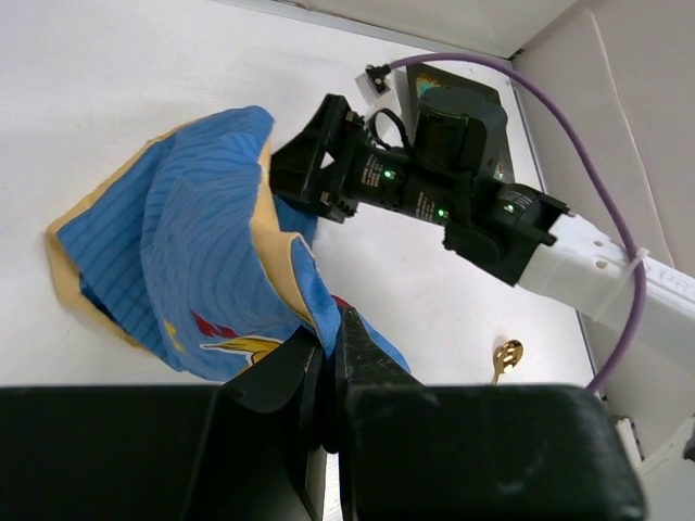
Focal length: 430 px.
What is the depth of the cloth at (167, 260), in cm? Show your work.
Actual size ≈ 24.9 cm
Edge pixels: (55, 288), (316, 224)
Apparent size = √((316 - 55)² + (288 - 224)²) = 269 px
Depth = focal length × actual size / apparent size = 430 × 24.9 / 269 = 39.8 cm
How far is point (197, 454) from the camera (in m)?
0.033
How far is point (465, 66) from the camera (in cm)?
75.5
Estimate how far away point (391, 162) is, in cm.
39.3
